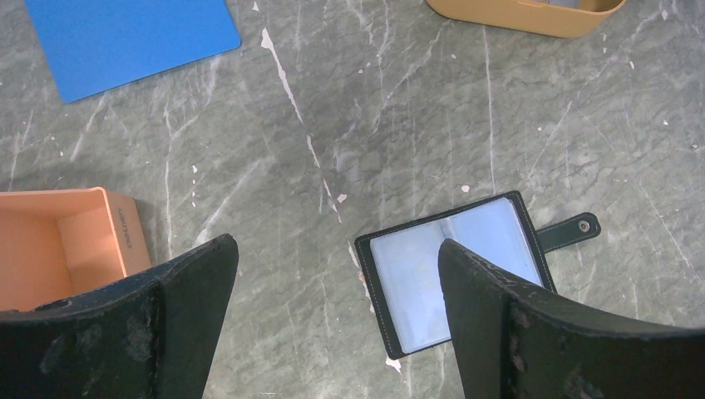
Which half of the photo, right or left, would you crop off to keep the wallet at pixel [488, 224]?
left
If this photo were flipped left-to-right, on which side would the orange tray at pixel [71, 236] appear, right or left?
right
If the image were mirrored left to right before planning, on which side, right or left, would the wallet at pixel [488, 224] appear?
left
